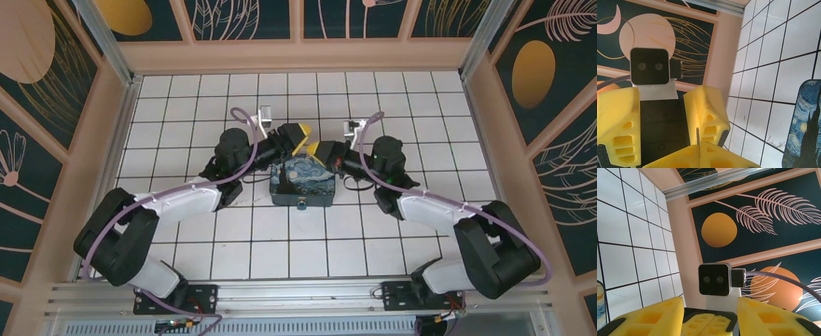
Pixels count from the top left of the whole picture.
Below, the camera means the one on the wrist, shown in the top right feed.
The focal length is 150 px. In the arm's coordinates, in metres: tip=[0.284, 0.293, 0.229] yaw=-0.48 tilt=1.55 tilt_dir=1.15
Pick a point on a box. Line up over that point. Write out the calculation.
Box: pixel (806, 128)
Where the gripper would land: (699, 151)
Offset right in the image ≈ -0.018 m (measured in the arm's xy plane; from this camera angle, the point appears right of the landing spot)
Offset up in the image ≈ 0.078 m
Image right, in the arm's axes = (cos(yaw), sin(yaw)) = (cos(-0.48), sin(-0.48)) = (0.887, -0.462)
Image up, in the arm's axes = (-sin(yaw), cos(yaw)) = (0.462, 0.887)
Move = offset right × image right + offset up × image up = -0.018 × (0.887, -0.462) + 0.078 × (0.462, 0.887) = (0.020, 0.078) m
New position = tip + move = (0.284, 0.293) + (0.020, 0.078) = (0.304, 0.371) m
Distance to move = √(0.020² + 0.078²) = 0.081 m
Already lined up (within 0.02 m)? 0.081 ≥ 0.02, so no
